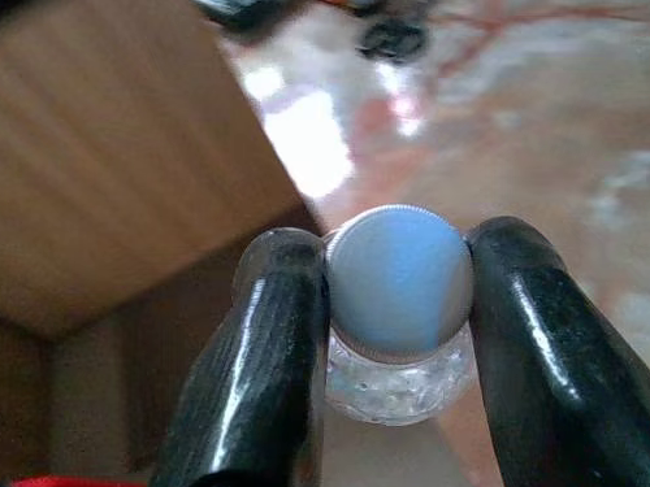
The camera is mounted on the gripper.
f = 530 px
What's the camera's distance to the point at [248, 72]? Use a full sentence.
The photo places the point at [248, 72] at a depth of 0.526 metres.
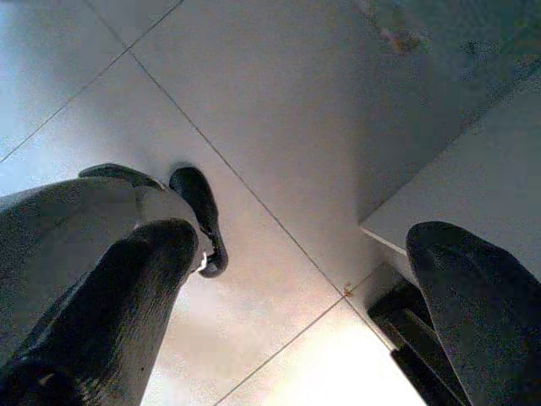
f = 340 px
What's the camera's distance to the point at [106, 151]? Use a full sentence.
The photo places the point at [106, 151] at a depth of 0.590 metres.
